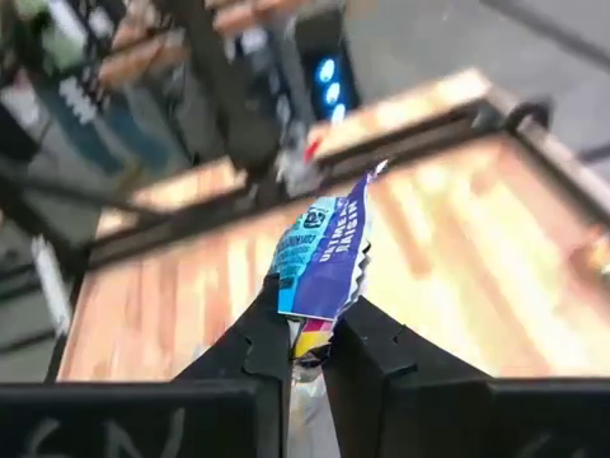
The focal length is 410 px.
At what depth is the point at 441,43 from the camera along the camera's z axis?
2.575m

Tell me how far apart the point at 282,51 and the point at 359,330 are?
5.854 feet

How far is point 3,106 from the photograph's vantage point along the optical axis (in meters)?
2.758

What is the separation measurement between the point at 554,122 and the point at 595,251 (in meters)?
1.659

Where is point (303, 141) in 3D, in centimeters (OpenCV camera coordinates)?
(-0.5, -15.2, 72.5)

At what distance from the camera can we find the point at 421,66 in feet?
8.093

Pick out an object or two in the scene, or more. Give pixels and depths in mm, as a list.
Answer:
- blue granola bar (327,256): 85 mm

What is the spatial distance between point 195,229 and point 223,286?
131mm

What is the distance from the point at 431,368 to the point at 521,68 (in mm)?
2525

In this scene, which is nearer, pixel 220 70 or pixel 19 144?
pixel 220 70

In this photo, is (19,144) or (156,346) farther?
(19,144)

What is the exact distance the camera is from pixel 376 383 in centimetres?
6.5

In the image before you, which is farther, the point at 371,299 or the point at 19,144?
the point at 19,144

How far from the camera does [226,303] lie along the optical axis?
0.571 m

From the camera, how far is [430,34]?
2.693 metres

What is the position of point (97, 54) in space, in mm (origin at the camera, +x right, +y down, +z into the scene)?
(-813, -684, 1546)

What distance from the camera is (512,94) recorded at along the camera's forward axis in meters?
2.056

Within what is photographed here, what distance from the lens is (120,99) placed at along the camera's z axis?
5.418ft
